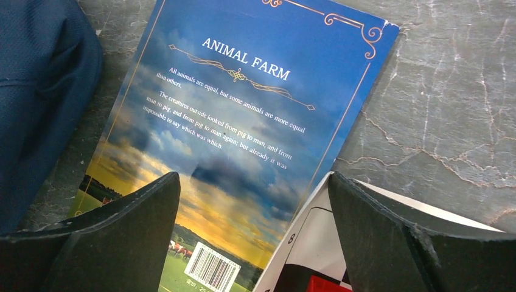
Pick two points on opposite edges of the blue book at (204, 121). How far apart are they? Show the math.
Physical size ≈ 14.7 cm
Endpoints: (124, 81), (320, 179)
Size in the image = √((320 − 124)² + (179 − 81)²) = 219 px
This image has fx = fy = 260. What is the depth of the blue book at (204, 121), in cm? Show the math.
Depth = focal length × physical size ÷ size in the image = 260 × 14.7 ÷ 219 = 17.5 cm
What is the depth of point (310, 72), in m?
0.15
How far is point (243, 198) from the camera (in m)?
0.16
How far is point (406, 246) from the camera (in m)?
0.07
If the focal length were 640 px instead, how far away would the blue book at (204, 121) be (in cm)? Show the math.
Depth = focal length × physical size ÷ size in the image = 640 × 14.7 ÷ 219 = 43.0 cm
